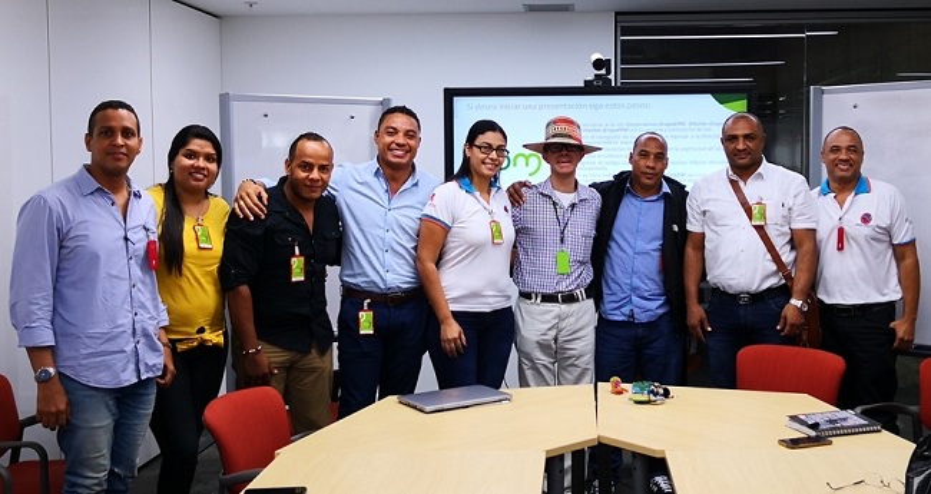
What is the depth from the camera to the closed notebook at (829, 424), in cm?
260.0
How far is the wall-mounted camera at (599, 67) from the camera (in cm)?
546.9
